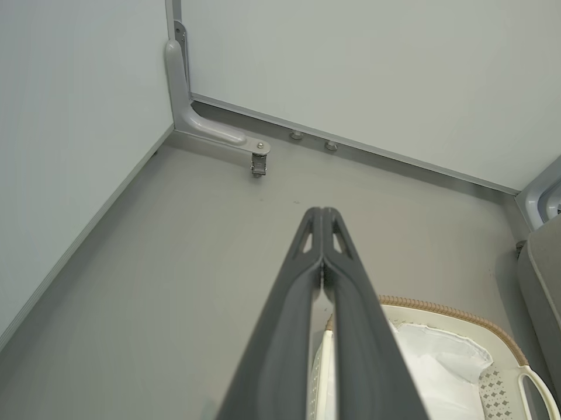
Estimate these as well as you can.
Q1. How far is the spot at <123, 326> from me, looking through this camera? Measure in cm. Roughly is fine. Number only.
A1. 39

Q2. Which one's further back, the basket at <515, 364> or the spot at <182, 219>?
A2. spot at <182, 219>

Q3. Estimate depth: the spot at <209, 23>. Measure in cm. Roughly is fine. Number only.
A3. 55

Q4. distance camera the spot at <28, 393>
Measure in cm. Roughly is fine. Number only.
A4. 33

